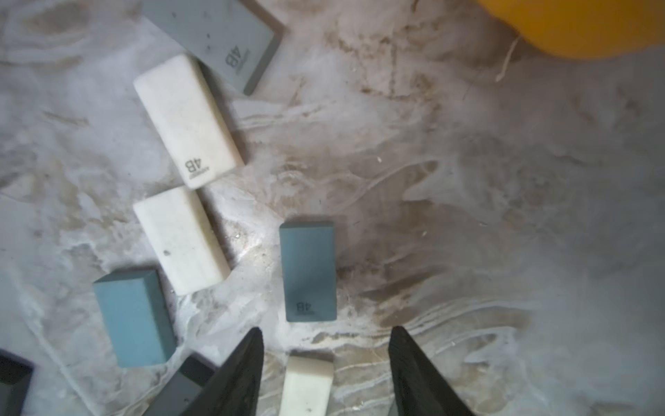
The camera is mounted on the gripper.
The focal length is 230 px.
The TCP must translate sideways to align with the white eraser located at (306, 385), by 1 cm to the left.
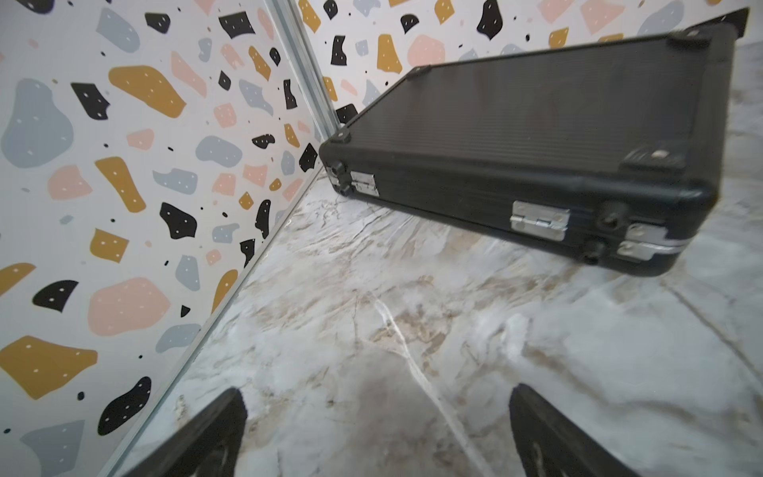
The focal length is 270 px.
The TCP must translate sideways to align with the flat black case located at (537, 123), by 12 cm to the right.
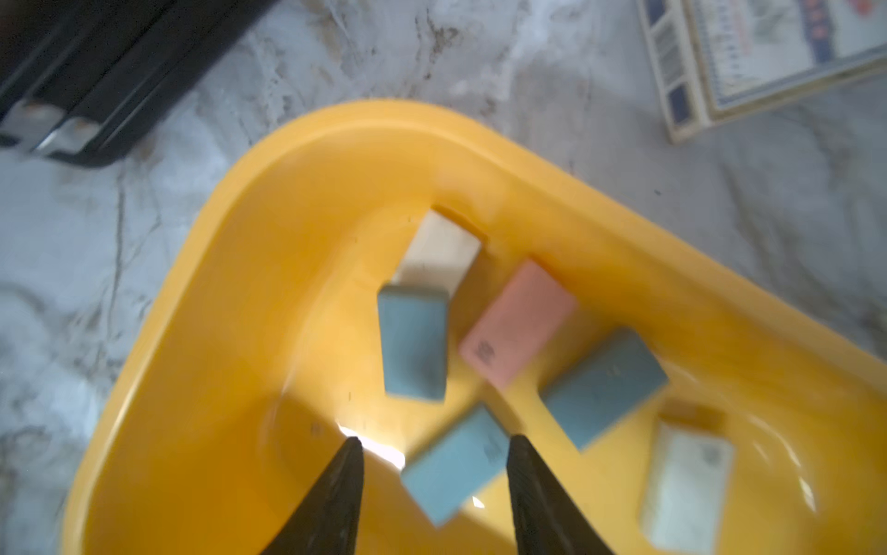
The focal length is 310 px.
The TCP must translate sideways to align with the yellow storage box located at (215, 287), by 6 cm to the left.
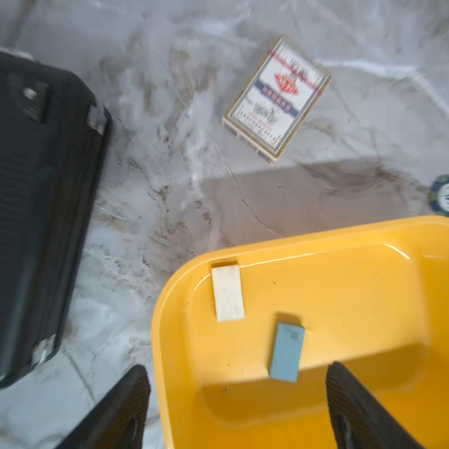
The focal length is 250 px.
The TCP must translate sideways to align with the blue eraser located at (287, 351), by 4 cm to the right.
